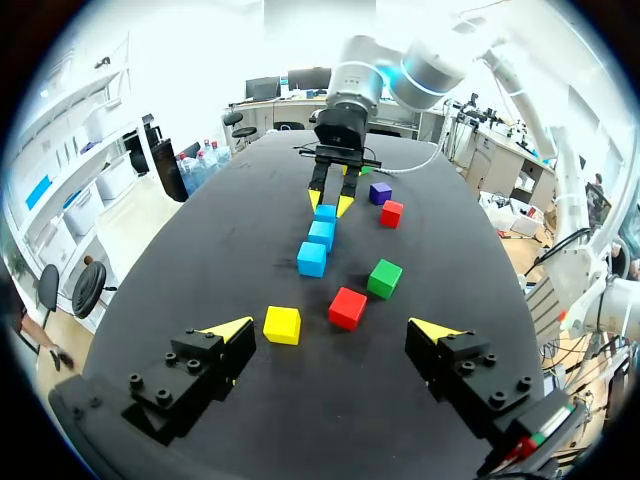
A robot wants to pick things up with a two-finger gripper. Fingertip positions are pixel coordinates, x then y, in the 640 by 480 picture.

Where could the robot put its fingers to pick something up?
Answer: [[293, 260], [332, 267]]

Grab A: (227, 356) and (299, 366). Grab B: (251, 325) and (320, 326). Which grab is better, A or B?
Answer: B

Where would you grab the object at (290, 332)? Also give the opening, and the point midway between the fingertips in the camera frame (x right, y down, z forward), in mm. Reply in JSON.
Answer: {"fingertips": [[261, 326], [309, 332]], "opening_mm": 53, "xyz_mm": [-47, 90, 206]}

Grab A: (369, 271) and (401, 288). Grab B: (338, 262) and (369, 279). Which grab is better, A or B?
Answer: A

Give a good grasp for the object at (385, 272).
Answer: [[364, 274], [401, 292]]

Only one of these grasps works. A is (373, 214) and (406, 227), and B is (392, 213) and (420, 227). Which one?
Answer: A

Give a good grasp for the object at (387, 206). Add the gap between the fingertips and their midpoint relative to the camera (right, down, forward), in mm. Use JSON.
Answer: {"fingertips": [[376, 213], [405, 222]], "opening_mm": 52, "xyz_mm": [102, -44, 340]}

